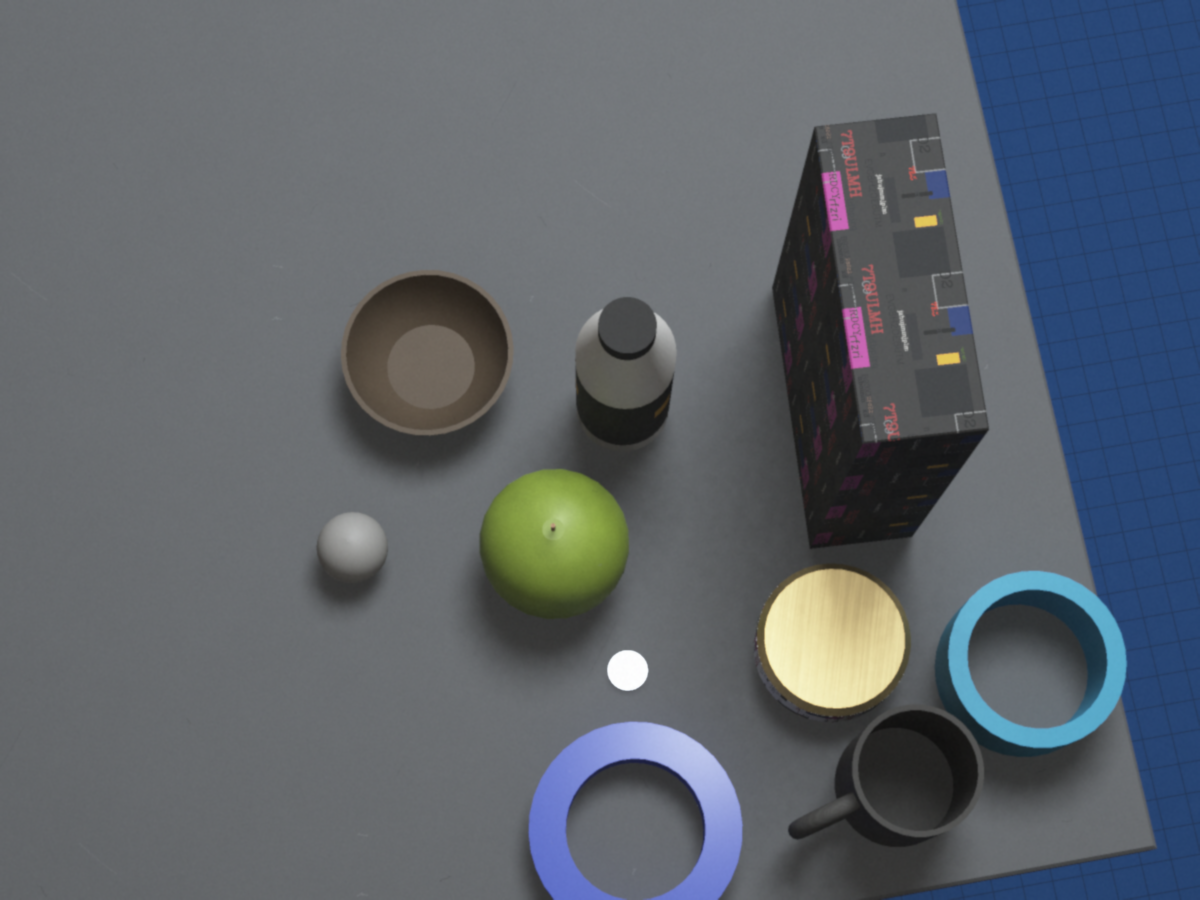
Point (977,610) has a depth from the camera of 118 cm.
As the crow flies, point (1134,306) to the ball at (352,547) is 129 cm.
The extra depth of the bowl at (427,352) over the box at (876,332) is 25 cm.
